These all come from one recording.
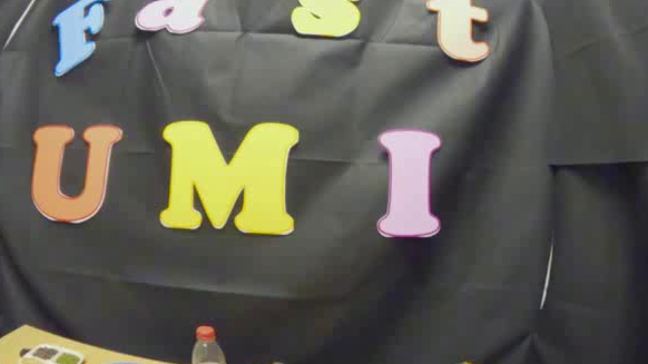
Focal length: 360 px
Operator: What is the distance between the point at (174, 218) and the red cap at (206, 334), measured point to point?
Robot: 432 mm
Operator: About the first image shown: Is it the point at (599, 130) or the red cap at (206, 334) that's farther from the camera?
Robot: The point at (599, 130)
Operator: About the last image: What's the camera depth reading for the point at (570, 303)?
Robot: 707 mm
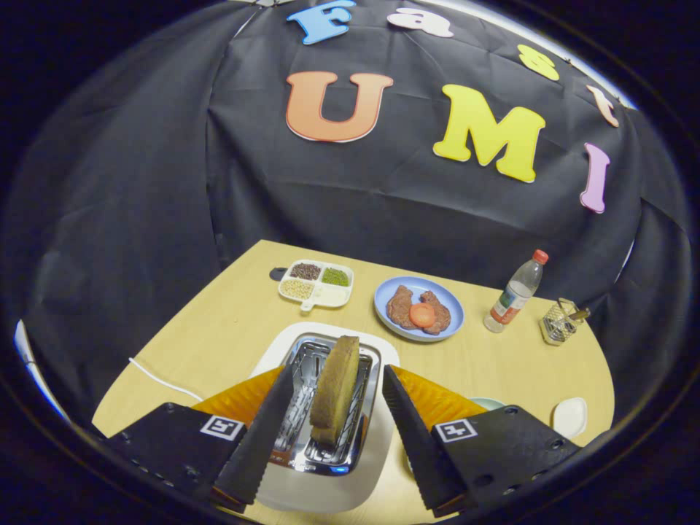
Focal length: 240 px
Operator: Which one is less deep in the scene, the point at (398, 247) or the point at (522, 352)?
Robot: The point at (522, 352)
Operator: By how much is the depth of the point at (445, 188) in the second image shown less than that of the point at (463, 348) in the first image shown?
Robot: 220 mm
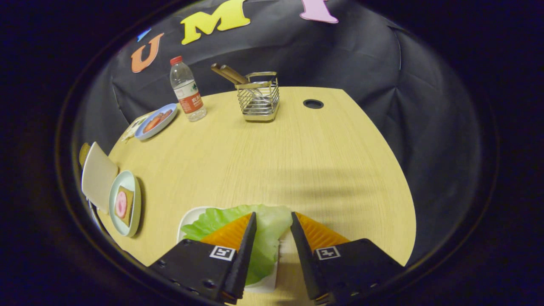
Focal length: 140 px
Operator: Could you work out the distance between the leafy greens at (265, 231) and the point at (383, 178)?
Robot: 207 mm
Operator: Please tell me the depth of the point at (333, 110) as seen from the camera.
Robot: 323 mm
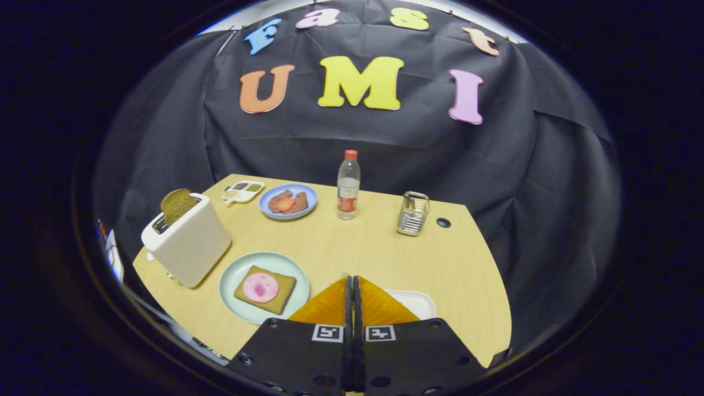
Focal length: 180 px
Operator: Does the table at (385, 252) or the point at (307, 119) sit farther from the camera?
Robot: The point at (307, 119)
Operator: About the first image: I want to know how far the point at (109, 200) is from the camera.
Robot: 856 mm
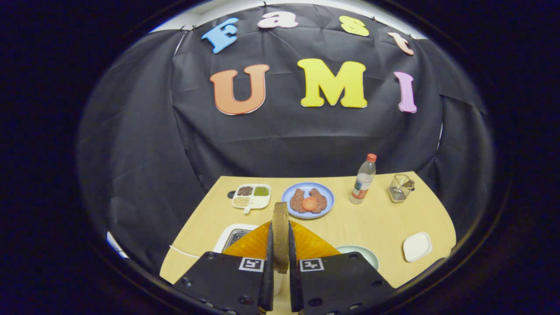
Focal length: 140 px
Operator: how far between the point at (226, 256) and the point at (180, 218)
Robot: 926 mm
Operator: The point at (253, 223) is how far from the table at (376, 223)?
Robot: 446 mm
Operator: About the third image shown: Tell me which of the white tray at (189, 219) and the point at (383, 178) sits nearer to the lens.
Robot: The white tray at (189, 219)
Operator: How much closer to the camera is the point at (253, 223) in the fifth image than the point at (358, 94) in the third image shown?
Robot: 97 mm
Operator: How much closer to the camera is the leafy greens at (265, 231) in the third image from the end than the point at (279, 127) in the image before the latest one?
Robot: 599 mm
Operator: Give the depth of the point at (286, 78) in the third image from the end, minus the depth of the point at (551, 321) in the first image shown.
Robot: -231 mm
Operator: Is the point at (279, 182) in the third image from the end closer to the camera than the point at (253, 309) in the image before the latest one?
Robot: Yes
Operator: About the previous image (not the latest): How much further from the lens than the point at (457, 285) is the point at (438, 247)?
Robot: 128 mm
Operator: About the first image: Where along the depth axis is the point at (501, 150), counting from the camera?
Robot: 872 mm
